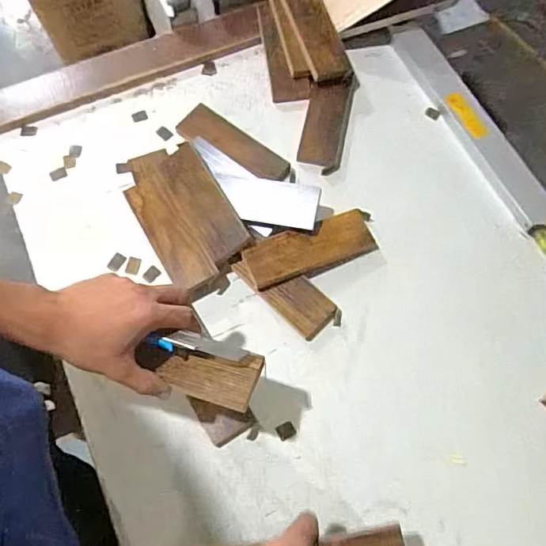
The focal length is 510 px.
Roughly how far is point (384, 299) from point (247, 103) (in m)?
0.381

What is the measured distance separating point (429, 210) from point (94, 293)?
1.592 ft

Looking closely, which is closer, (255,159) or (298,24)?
(255,159)

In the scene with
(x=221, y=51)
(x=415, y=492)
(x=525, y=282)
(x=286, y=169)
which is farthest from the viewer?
(x=221, y=51)

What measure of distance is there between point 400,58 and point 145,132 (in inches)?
16.80

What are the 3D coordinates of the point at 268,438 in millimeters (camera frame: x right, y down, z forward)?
(-5, 201, 613)

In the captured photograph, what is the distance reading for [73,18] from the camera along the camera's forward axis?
169.8cm

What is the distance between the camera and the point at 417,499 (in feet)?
1.934

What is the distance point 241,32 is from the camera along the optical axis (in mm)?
837

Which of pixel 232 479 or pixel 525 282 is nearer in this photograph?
pixel 232 479

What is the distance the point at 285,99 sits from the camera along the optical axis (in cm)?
80.6

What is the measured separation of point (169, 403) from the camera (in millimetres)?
628

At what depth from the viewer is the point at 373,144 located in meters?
0.792

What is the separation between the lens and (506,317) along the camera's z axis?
0.663 metres

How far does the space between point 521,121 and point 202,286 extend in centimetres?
177.2

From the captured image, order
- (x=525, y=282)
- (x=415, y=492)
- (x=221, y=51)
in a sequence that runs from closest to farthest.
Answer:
(x=415, y=492) → (x=525, y=282) → (x=221, y=51)

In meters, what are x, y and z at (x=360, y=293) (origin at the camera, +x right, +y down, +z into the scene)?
(0.117, 0.028, 0.680)

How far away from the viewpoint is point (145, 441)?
0.618 meters

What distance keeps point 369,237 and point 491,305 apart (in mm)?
181

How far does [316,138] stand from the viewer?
2.515ft

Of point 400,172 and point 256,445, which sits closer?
point 256,445

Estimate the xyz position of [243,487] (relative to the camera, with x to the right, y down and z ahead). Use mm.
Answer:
(-35, 251, 594)

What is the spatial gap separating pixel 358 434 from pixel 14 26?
2.160 m
